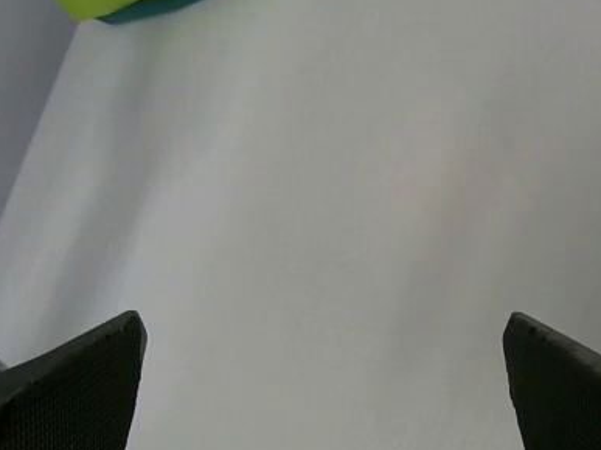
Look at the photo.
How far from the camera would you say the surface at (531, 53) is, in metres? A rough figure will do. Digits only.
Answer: 0.41
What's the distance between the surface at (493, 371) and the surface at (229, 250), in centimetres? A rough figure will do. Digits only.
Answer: 25
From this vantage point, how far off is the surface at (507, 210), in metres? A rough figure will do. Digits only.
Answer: 0.38
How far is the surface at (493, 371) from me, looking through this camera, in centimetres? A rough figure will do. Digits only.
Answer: 36
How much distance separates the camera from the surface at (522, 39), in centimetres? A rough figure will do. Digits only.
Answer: 42
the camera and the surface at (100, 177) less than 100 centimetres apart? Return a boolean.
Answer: True
